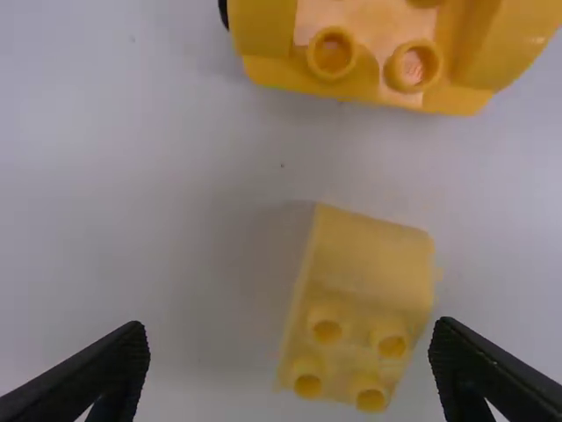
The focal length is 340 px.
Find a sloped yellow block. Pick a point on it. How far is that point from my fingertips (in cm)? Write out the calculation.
Where the fingertips would meet: pixel (290, 338), depth ≈ 9.5 cm
Sloped yellow block: pixel (360, 291), depth ≈ 8.0 cm
Forward = object depth - fingertip depth = 8.0 - 9.5 = -1.5 cm
Right of the fingertips ≈ 1.6 cm
Down from the fingertips ≈ -1.7 cm
Total distance = sqrt(forward^2 + right^2 + down^2) = sqrt((-1.5)^2 + 1.6^2 + (-1.7)^2) = 2.8 cm
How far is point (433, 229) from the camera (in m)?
0.099
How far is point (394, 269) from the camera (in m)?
0.082
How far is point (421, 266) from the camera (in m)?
0.084
